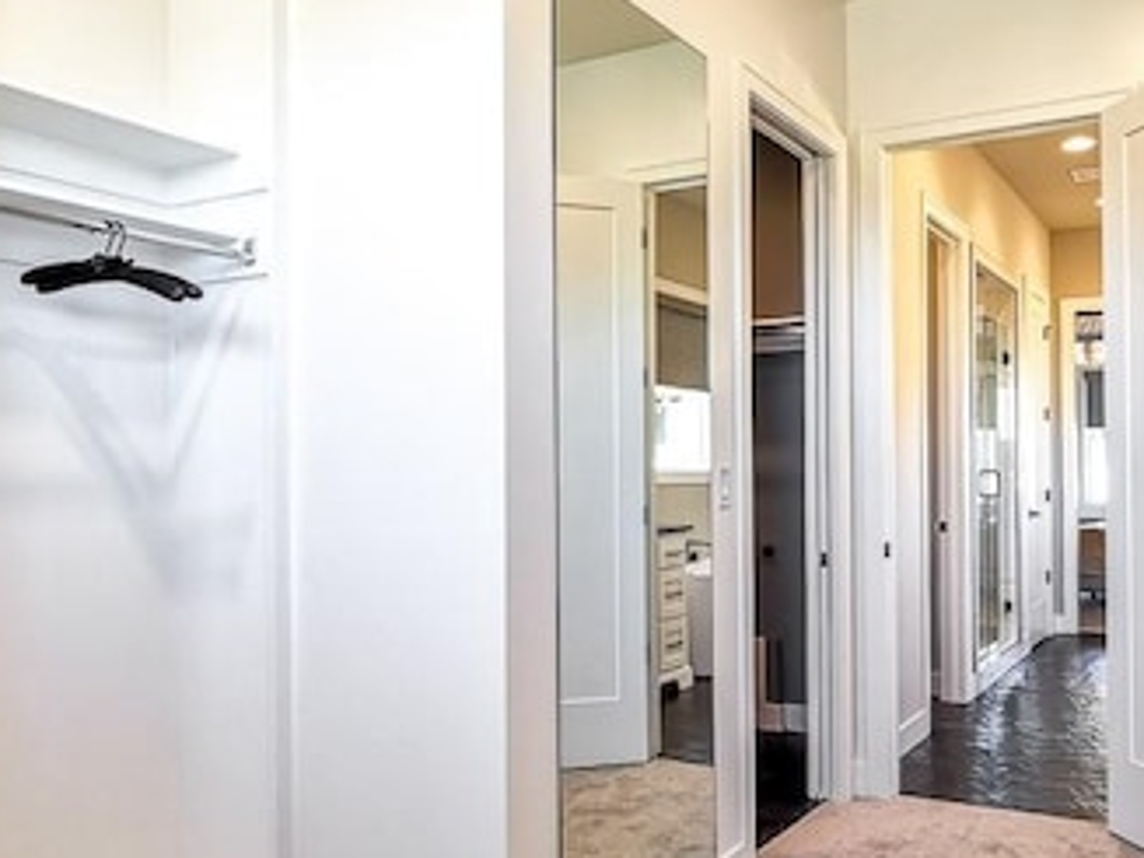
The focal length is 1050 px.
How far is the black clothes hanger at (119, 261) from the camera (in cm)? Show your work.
Edges: (19, 277), (203, 291)
Actual size ≈ 37.3 cm
Size in pixels = √((203 − 19)² + (291 − 277)²) = 185 px
Distance = focal length × actual size ÷ size in pixels = 1050 × 37.3 ÷ 185 = 211.7 cm
